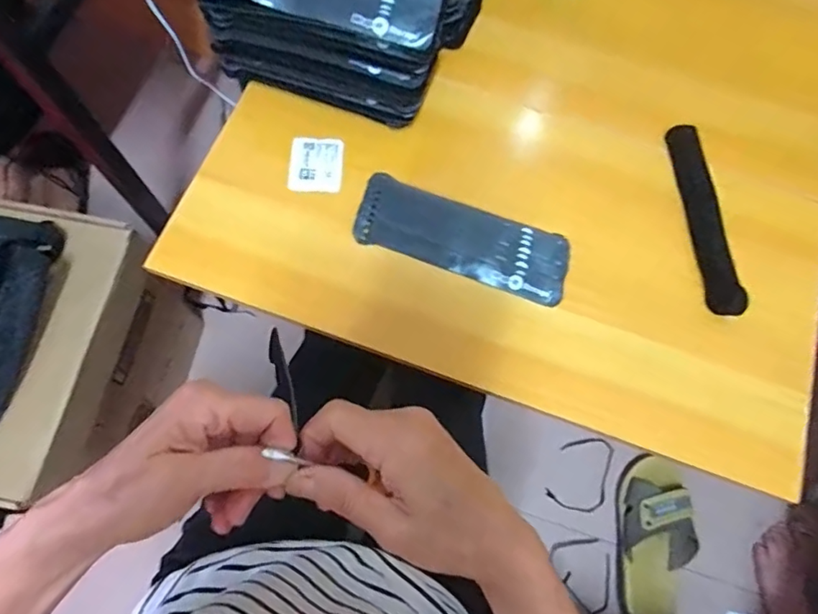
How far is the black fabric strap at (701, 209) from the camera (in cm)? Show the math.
Edge pixels: (683, 125), (731, 316)
Actual span ≈ 18.9 cm
Span in pixels = √((731 − 683)² + (316 − 125)²) = 197 px
Focal length ≈ 520 px
Distance from the camera = focal length × actual span / span in pixels = 520 × 18.9 / 197 = 49.9 cm
